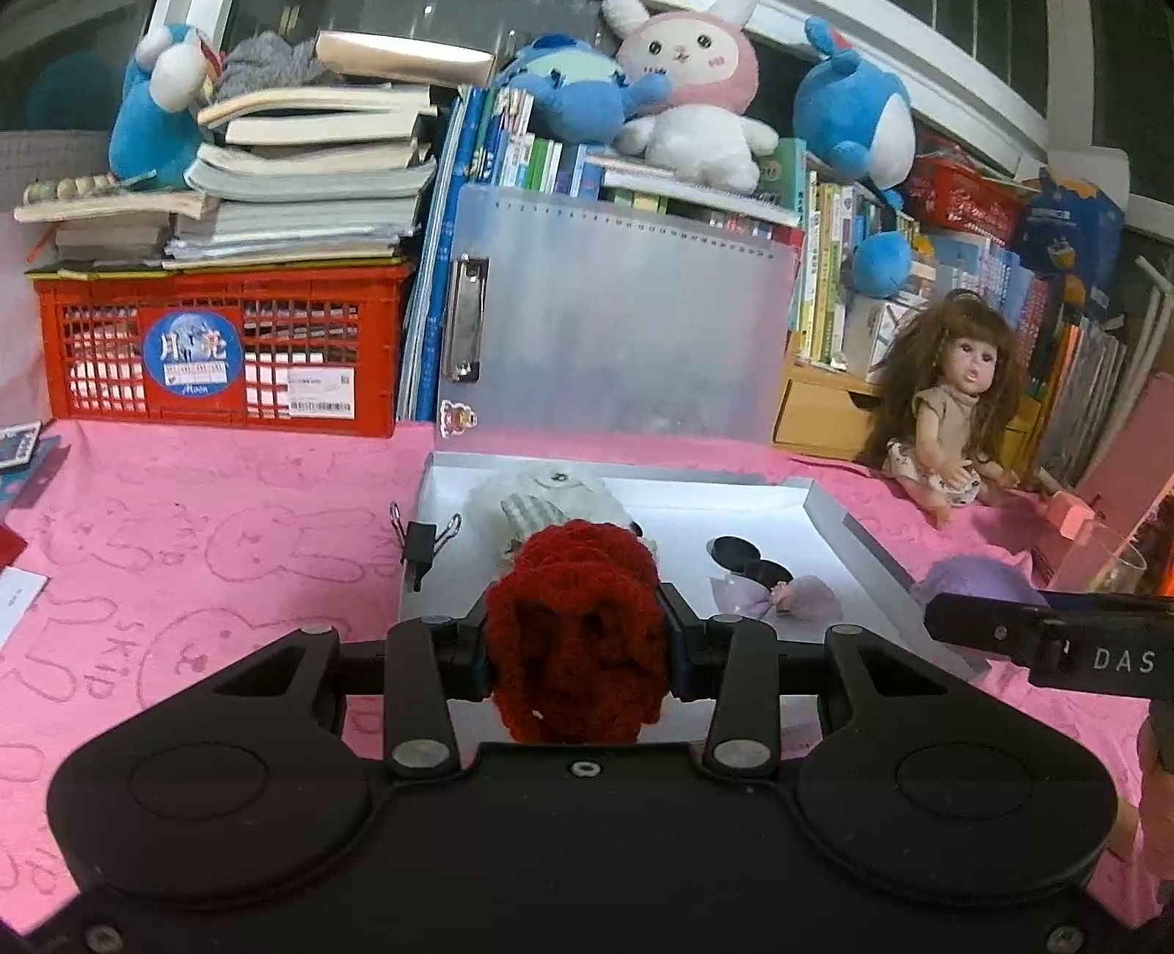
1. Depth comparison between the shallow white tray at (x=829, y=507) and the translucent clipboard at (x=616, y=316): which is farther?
translucent clipboard
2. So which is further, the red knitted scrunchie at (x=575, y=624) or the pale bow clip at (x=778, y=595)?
pale bow clip
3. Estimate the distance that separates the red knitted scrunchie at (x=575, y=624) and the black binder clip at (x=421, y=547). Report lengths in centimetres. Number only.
16.7
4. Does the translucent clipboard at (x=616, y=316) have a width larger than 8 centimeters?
Yep
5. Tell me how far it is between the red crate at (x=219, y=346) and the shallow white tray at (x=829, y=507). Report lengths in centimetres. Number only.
50.9
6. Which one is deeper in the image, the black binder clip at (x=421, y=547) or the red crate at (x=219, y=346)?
red crate
